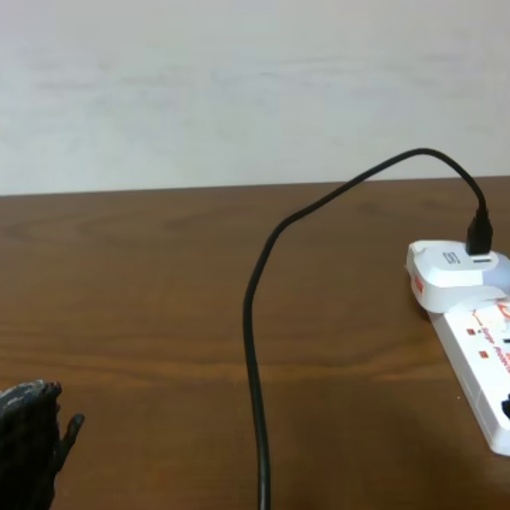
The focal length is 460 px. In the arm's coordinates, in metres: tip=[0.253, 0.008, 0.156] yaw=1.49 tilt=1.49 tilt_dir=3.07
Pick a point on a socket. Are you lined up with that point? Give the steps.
Socket: pixel (485, 347)
Where the gripper would land if lowered straight down: below the picture
Gap right in the picture ≈ 0.132 m
Gap up in the picture ≈ 0.173 m
Picture right, in the arm's axes = (cos(yaw), sin(yaw)) = (cos(1.49), sin(1.49)) = (0.081, 0.997)
Picture up, in the arm's axes = (-sin(yaw), cos(yaw)) = (-0.997, 0.081)
Move = gap right × picture right + gap up × picture up = 0.132 × (0.081, 0.997) + 0.173 × (-0.997, 0.081) = (-0.162, 0.146) m
Goal = tip + move = (0.253, 0.008) + (-0.162, 0.146) = (0.091, 0.154) m
Length of the move = √((-0.162)² + 0.146²) = 0.218 m
Lined up (within 0.02 m)? 0.218 ≥ 0.02, so no
